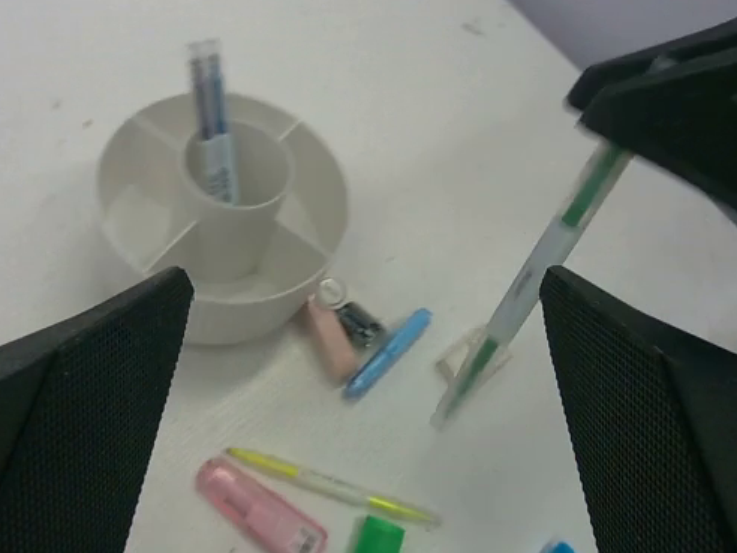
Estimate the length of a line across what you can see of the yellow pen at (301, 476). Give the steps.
True span ≈ 14.4 cm
Edges: (226, 451), (439, 524)
Span in pixels = √((439 - 226)² + (524 - 451)²) = 225 px
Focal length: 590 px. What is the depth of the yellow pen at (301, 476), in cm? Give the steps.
Distance from the camera = focal length · true span / span in pixels = 590 · 14.4 / 225 = 37.8 cm
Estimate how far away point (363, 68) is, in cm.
58.4
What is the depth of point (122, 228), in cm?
31.5
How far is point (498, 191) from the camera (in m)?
0.56
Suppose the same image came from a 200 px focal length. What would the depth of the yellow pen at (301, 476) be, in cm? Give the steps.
Distance from the camera = focal length · true span / span in pixels = 200 · 14.4 / 225 = 12.8 cm
